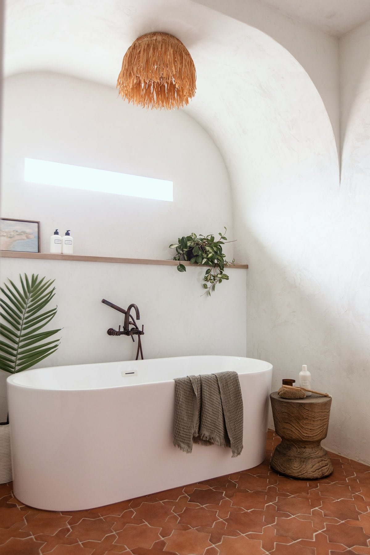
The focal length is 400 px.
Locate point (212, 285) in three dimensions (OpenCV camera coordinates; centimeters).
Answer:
(23, 7, 345)

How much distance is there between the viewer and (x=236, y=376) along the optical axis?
243 cm

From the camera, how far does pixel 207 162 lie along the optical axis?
3760 millimetres

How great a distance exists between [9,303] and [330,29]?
2.81 metres

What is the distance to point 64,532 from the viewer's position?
180 cm

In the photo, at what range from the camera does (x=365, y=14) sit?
2.53 metres

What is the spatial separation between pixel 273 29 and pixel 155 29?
727mm

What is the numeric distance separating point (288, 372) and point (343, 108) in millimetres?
1955

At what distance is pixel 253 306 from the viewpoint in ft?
11.7

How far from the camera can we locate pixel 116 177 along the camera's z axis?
3.33 metres

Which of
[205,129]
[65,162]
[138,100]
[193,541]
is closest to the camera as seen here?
[193,541]

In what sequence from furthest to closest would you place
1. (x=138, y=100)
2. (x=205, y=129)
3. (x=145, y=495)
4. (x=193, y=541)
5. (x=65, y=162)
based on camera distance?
(x=205, y=129) → (x=65, y=162) → (x=138, y=100) → (x=145, y=495) → (x=193, y=541)

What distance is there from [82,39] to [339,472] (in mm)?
3215

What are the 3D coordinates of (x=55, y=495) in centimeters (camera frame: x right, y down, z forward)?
(-63, 107, 198)

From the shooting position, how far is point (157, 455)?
2174 millimetres

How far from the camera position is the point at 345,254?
8.96 feet

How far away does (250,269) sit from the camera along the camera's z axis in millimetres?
3609

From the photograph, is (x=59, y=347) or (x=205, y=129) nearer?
(x=59, y=347)

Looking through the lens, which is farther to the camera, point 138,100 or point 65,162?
point 65,162

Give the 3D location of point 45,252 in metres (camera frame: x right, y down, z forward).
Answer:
(-1.04, -0.19, 3.02)

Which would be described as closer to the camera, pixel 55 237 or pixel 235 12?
pixel 235 12

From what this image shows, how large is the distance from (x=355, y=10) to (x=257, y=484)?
2.91 meters

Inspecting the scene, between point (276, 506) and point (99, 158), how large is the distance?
2.70m
